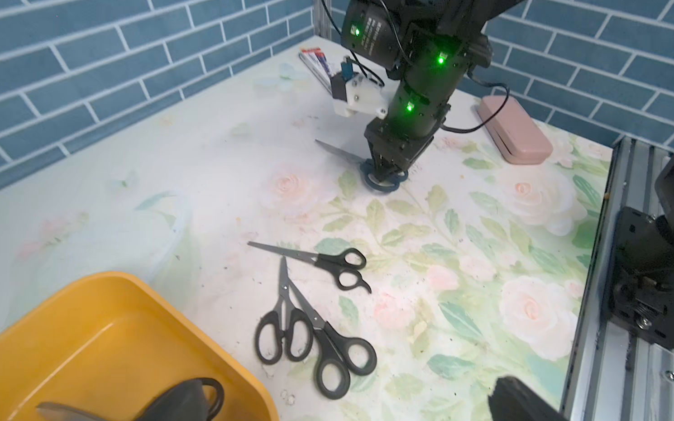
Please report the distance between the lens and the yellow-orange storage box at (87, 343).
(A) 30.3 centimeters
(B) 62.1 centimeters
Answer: A
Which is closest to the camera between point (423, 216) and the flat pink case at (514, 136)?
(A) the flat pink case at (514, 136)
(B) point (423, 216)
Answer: B
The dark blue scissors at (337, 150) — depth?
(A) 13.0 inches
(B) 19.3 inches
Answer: B
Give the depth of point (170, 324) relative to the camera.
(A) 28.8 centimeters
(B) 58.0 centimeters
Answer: A
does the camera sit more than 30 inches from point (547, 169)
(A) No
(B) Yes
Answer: A
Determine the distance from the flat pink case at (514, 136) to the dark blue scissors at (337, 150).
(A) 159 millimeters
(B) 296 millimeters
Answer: B
